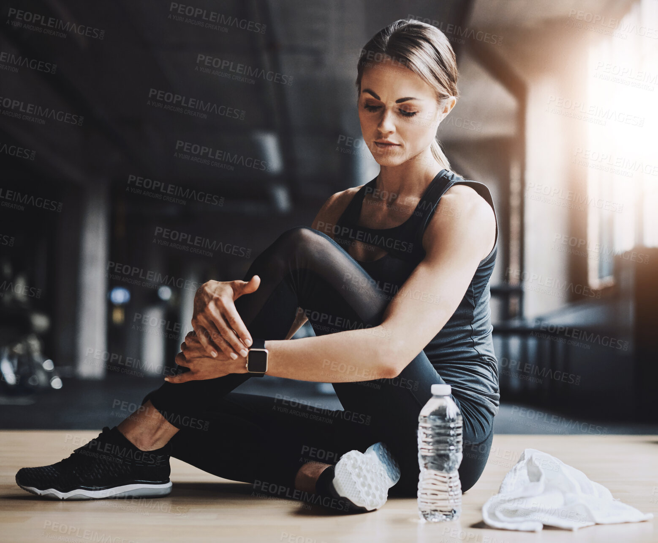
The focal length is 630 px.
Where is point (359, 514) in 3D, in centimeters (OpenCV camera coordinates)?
(7, 52, 136)

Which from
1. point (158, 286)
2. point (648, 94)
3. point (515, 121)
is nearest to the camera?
point (648, 94)

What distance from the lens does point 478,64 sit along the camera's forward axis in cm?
555

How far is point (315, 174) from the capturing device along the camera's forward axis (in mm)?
9859

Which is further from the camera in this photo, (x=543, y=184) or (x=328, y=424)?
(x=543, y=184)

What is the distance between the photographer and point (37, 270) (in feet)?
26.2

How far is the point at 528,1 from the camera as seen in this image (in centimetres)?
470

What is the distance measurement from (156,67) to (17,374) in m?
3.07

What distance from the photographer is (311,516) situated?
1323 millimetres

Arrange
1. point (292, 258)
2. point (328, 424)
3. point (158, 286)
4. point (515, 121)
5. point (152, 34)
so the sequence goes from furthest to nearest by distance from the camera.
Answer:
1. point (158, 286)
2. point (515, 121)
3. point (152, 34)
4. point (328, 424)
5. point (292, 258)

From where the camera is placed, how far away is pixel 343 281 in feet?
4.17

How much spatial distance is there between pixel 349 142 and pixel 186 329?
5458mm

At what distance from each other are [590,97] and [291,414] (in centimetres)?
446

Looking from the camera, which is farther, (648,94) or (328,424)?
(648,94)

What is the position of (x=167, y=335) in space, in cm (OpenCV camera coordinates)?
(-303, 120, 1182)

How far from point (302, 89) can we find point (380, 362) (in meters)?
5.58

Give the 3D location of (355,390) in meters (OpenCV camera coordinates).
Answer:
(0.06, 0.25, 1.33)

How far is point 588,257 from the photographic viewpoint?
5.12 meters

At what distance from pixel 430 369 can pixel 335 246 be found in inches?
12.7

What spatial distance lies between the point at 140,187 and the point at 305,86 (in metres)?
4.53

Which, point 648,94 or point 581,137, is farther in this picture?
point 581,137

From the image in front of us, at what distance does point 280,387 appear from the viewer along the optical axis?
7.67 metres

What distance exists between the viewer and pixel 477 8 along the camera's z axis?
186 inches
